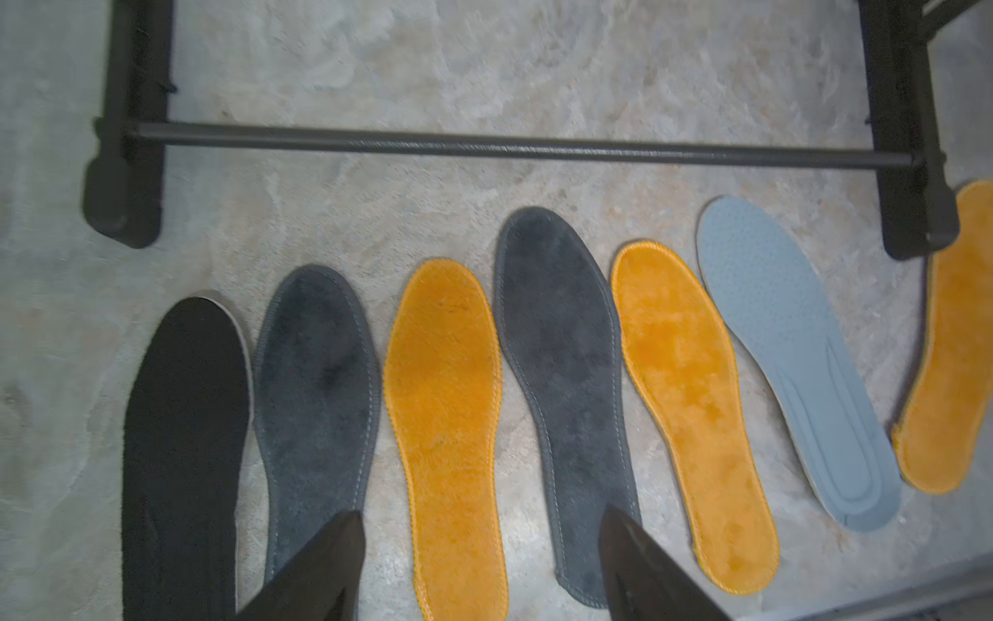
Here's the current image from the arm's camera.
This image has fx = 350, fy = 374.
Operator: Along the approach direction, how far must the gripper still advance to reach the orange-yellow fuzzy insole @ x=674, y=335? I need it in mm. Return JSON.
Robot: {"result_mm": 160}
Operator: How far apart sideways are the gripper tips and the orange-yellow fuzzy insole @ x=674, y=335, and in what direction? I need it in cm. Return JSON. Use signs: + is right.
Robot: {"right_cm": 14.0}
